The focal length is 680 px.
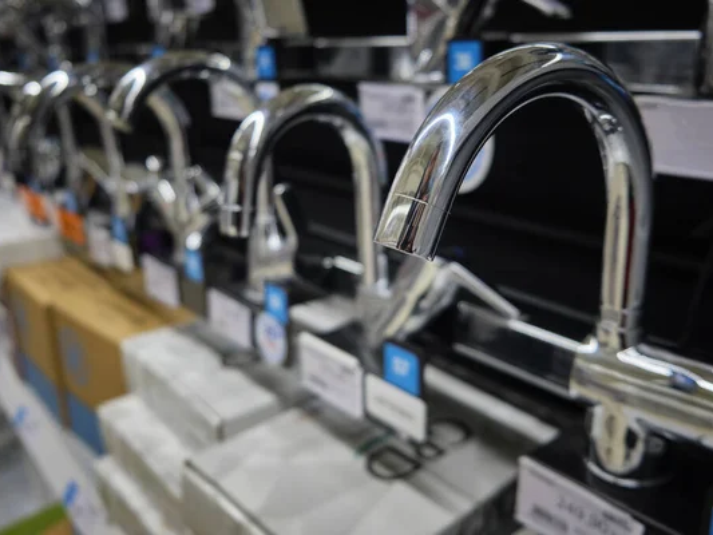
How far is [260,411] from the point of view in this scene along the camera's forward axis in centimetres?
76

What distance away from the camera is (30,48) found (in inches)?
61.3

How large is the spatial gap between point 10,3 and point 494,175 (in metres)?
1.17

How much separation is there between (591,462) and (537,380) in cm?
13

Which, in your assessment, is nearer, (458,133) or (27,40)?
(458,133)

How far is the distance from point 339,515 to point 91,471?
2.32ft

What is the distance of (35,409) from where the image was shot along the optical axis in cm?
137

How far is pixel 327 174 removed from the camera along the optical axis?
1043 millimetres

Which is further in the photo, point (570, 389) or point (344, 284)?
point (344, 284)

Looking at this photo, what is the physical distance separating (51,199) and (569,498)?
3.76 ft

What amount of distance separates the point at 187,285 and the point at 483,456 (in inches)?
18.3

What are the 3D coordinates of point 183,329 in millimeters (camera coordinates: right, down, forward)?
(-244, 88, 970)

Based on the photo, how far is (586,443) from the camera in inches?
21.6

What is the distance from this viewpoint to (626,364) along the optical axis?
462 mm

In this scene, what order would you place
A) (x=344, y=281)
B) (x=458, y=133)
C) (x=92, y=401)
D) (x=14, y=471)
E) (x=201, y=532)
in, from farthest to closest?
(x=14, y=471), (x=92, y=401), (x=344, y=281), (x=201, y=532), (x=458, y=133)

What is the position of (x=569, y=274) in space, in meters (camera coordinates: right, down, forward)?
(0.23, 0.01, 0.72)

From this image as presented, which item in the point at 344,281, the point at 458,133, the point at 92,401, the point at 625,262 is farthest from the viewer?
the point at 92,401

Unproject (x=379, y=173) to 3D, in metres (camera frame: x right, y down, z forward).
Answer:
(0.02, -0.09, 0.64)

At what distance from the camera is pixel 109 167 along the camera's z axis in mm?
1245

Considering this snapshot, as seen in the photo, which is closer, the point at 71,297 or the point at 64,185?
the point at 71,297

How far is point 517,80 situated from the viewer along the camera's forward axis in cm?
35

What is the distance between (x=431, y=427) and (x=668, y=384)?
1.03 ft

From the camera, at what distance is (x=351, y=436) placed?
27.8 inches
